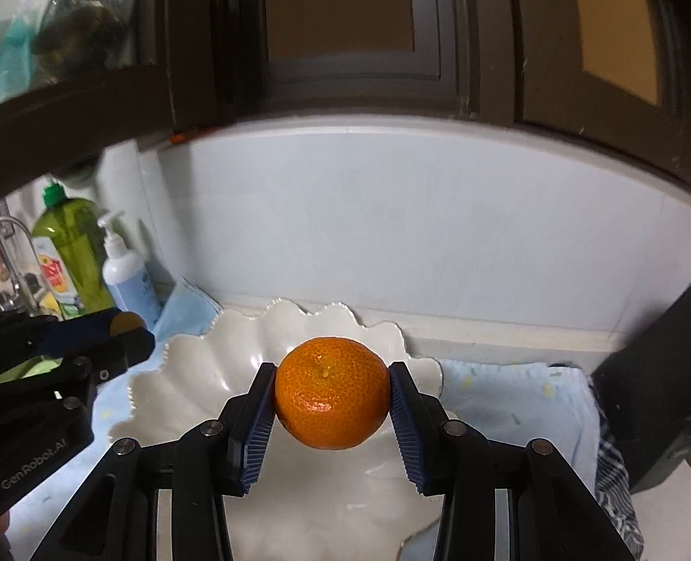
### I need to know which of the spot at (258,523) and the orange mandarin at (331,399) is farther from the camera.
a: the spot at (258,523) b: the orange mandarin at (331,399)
a: the spot at (258,523)

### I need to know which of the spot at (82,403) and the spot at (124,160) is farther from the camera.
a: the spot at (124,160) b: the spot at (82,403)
a: the spot at (124,160)

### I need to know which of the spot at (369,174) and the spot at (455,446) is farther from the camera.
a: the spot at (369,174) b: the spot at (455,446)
a: the spot at (369,174)

